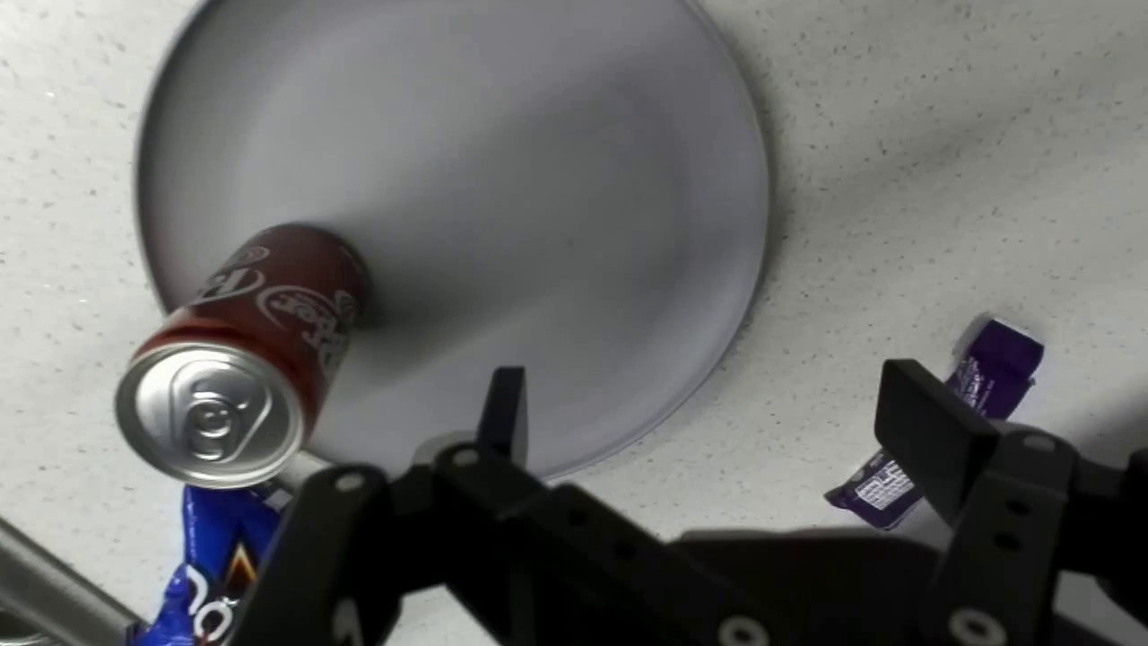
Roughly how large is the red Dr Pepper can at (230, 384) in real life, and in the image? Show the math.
True size ≈ 11.4 cm
Opposite edges: (158, 469), (350, 247)
Size in pixels = √((350 - 158)² + (469 - 247)²) = 294 px
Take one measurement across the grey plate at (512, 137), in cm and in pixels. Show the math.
True size ≈ 26.5 cm
Opposite edges: (142, 237), (764, 237)
Size in pixels = 764 - 142 = 622 px
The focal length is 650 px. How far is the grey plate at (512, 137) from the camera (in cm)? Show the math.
Distance = focal length × true size / size in pixels = 650 × 26.5 / 622 = 27.7 cm
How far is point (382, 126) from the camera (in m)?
0.27
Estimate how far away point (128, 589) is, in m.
0.36
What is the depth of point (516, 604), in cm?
9.7
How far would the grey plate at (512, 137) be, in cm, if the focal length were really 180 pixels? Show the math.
Distance = focal length × true size / size in pixels = 180 × 26.5 / 622 = 7.7 cm
